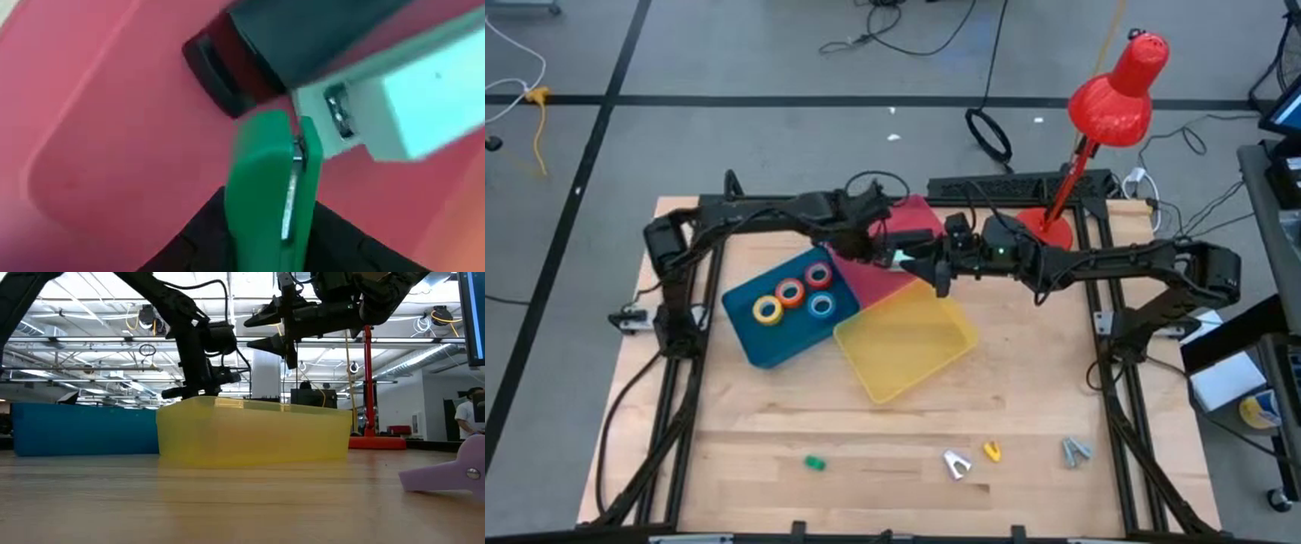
the spot at pixel (365,57) to the small green stapler near (263,195) straight line:
11.3 centimetres
spatial distance the pale stapler near (455,78) to the black stapler near (337,14):
4.1 centimetres
the small green stapler near (263,195) distance from lens:
7.3 centimetres
Distance (the spot at pixel (85,89), the pink tray near (88,142)):
2.1 centimetres
the pale stapler near (455,78) vs the spot at pixel (105,245) closest:
the pale stapler near (455,78)
